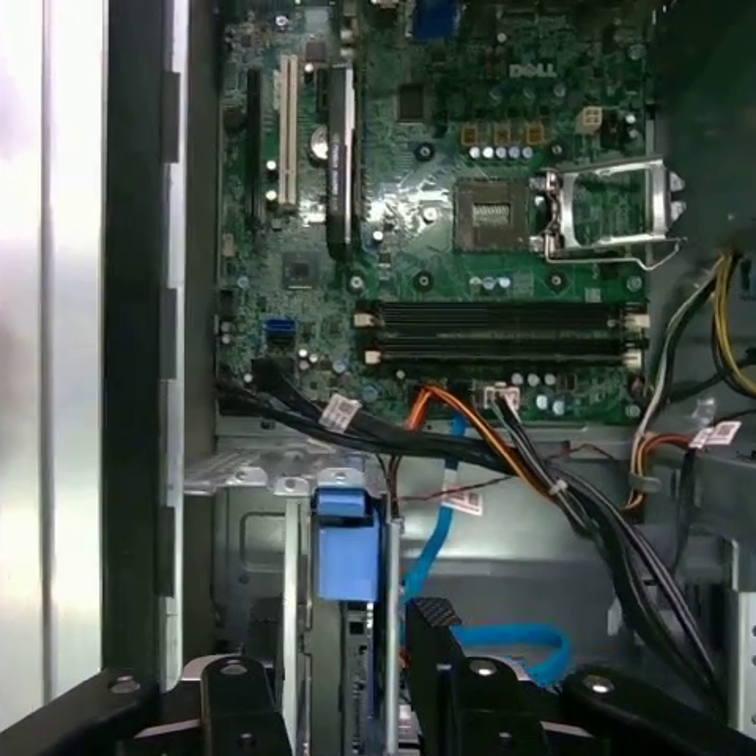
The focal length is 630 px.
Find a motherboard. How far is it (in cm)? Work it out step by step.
Pixel: (438, 221)
Endpoints: (221, 205), (650, 213)
Span in pixels = √((650 − 221)² + (213 − 205)²) = 429 px
True span ≈ 23.8 cm
Distance = focal length × true span ÷ span in pixels = 630 × 23.8 ÷ 429 = 35.0 cm
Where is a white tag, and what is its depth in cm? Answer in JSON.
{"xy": [339, 410], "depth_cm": 29.7}
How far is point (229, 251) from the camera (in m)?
0.36
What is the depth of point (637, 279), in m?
0.37
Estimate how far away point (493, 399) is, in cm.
34.8
